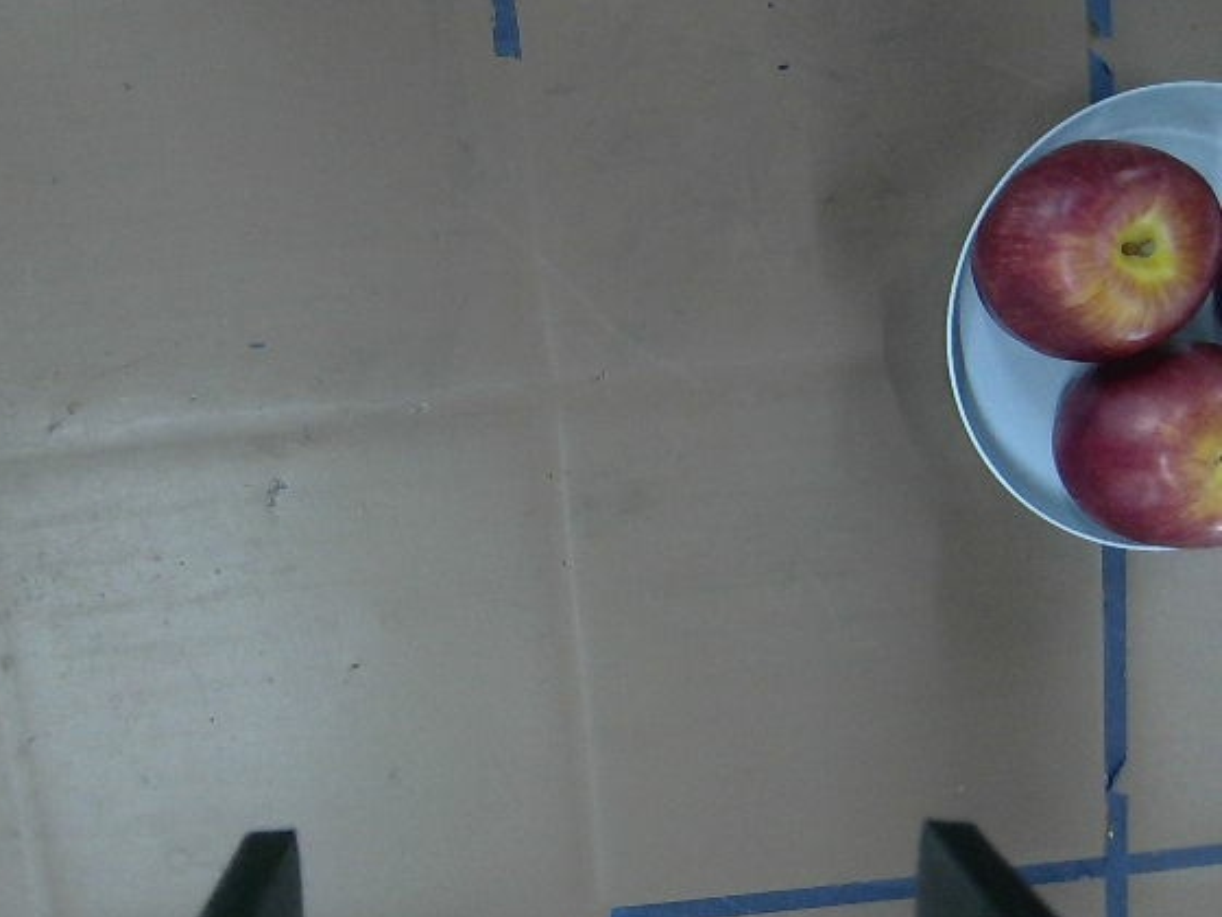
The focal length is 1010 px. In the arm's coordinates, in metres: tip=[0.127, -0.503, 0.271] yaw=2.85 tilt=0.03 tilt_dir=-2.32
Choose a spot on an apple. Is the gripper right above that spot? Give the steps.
Apple: pixel (1098, 243)
Spot straight below the gripper: (553, 573)
Offset right in the picture: about 0.187 m
Offset up in the picture: about 0.122 m
Picture right, in the arm's axes = (cos(yaw), sin(yaw)) = (cos(2.85), sin(2.85)) = (-0.958, 0.287)
Picture up, in the arm's axes = (-sin(yaw), cos(yaw)) = (-0.287, -0.958)
Move = offset right * picture right + offset up * picture up = 0.187 * (-0.958, 0.287) + 0.122 * (-0.287, -0.958) = (-0.214, -0.063) m
Target = tip + move = (0.127, -0.503) + (-0.214, -0.063) = (-0.087, -0.566) m
Distance to move = sqrt((-0.214)^2 + (-0.063)^2) = 0.223 m
Lined up (within 0.02 m)? 0.223 >= 0.02, so no
